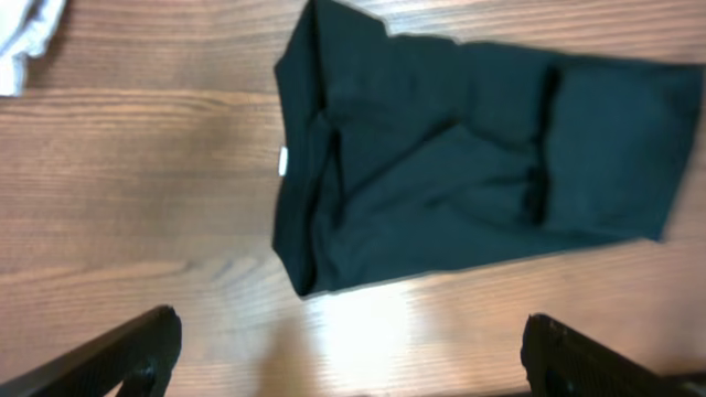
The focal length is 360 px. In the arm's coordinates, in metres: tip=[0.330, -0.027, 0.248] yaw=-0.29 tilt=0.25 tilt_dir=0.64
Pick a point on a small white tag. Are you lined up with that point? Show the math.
Small white tag: pixel (282, 150)
Spot straight below the gripper: (312, 167)
Error right in the image ≈ -0.026 m
Error up in the image ≈ 0.015 m
Image right, in the arm's axes = (cos(yaw), sin(yaw)) = (cos(-0.29), sin(-0.29)) = (0.958, -0.286)
Image up, in the arm's axes = (-sin(yaw), cos(yaw)) = (0.286, 0.958)
Move = error right · image right + error up · image up = -0.026 · (0.958, -0.286) + 0.015 · (0.286, 0.958) = (-0.021, 0.022) m
New position = tip + move = (0.330, -0.027) + (-0.021, 0.022) = (0.309, -0.005) m
Distance to move = √((-0.021)² + 0.022²) = 0.030 m
Lined up (within 0.02 m)? 0.030 ≥ 0.02, so no
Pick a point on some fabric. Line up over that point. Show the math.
Fabric: pixel (487, 152)
Spot straight below the gripper: (312, 167)
Error right in the image ≈ 0.163 m
Error up in the image ≈ 0.016 m
Image right, in the arm's axes = (cos(yaw), sin(yaw)) = (cos(-0.29), sin(-0.29)) = (0.958, -0.286)
Image up, in the arm's axes = (-sin(yaw), cos(yaw)) = (0.286, 0.958)
Move = error right · image right + error up · image up = 0.163 · (0.958, -0.286) + 0.016 · (0.286, 0.958) = (0.161, -0.031) m
New position = tip + move = (0.330, -0.027) + (0.161, -0.031) = (0.491, -0.058) m
Distance to move = √(0.161² + (-0.031)²) = 0.164 m
Lined up to begin with (within 0.02 m)? 0.164 ≥ 0.02, so no
